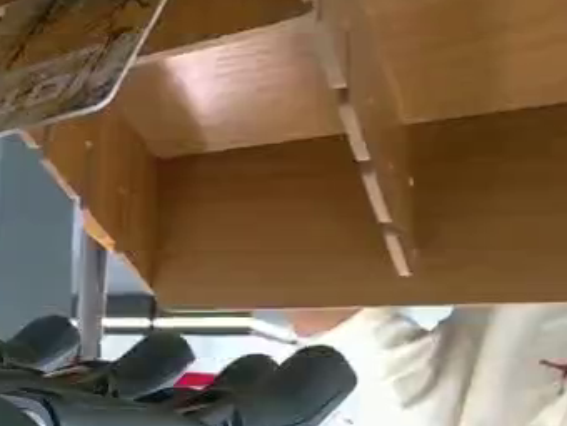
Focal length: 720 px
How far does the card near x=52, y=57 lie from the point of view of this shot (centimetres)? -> 14.1 cm
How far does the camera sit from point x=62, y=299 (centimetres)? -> 122.8 cm
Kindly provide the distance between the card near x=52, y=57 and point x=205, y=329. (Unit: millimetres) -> 5706 mm
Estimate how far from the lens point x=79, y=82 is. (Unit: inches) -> 5.0 in
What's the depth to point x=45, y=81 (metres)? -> 0.134 m
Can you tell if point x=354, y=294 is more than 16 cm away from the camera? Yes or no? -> yes
